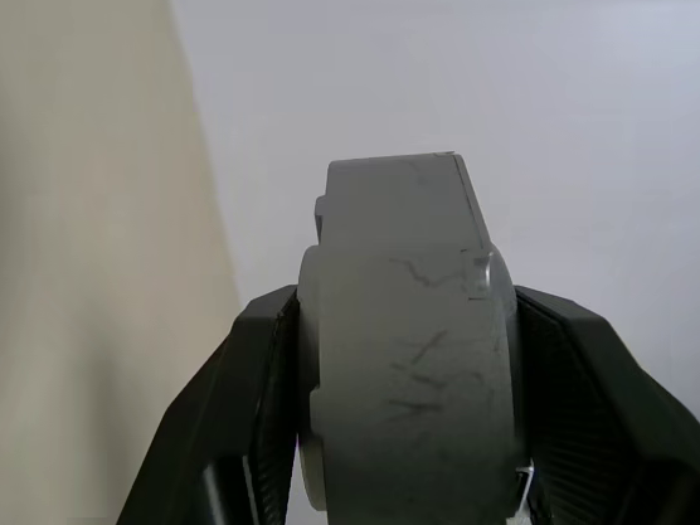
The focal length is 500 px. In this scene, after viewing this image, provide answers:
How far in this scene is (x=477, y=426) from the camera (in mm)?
71

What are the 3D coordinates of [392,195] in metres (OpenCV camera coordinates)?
(0.008, -0.013, 0.099)

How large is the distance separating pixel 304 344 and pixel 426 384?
0.023 m

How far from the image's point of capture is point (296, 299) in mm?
91

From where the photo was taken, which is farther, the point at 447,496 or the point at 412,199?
the point at 412,199

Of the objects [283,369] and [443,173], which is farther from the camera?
[443,173]

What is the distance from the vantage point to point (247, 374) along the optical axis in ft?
0.224

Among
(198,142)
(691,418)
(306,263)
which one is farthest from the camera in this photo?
(198,142)

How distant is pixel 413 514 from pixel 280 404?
0.99 inches

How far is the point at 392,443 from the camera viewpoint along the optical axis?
0.235 feet

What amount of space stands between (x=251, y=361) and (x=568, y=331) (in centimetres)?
4.6

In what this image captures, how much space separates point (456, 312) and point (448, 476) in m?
0.024

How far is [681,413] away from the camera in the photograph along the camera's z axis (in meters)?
0.062

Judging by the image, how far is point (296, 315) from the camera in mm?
89

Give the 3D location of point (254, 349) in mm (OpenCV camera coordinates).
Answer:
(-14, 13, 73)

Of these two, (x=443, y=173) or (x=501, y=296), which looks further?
(x=443, y=173)

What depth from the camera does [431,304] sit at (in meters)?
0.076

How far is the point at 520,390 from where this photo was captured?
0.241 ft

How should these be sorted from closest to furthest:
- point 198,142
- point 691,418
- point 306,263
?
point 691,418 → point 306,263 → point 198,142

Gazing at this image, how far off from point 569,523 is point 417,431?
0.025m

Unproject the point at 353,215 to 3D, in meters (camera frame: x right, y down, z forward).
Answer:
(0.001, -0.009, 0.093)

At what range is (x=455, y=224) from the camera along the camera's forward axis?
88 millimetres
